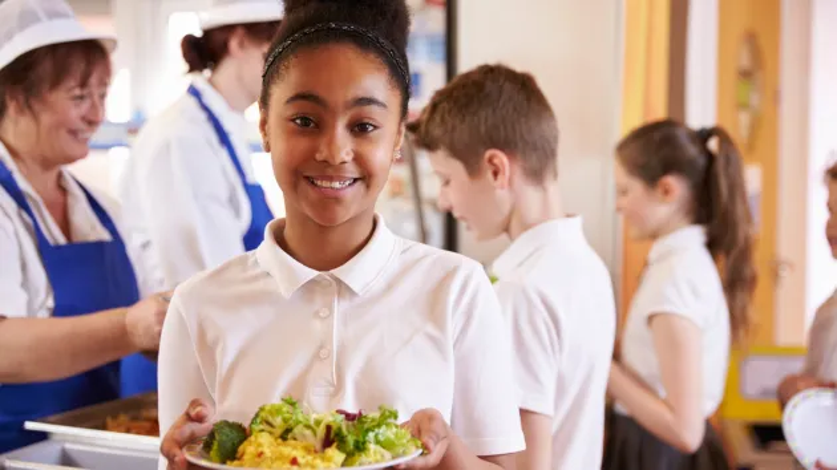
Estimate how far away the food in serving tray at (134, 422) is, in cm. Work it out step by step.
Endpoints: (104, 424), (158, 424)
Real size: about 8.3 cm
Size in pixels = 158 - 104 = 54 px
Focal length: about 1010 px
Depth = focal length * real size / size in pixels = 1010 * 8.3 / 54 = 155.2 cm
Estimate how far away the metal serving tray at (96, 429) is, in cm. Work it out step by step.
Endpoints: (24, 425), (156, 418)
Real size: about 19.6 cm
Size in pixels = sqrt((156 - 24)^2 + (425 - 418)^2) = 132 px
Depth = focal length * real size / size in pixels = 1010 * 19.6 / 132 = 150.0 cm
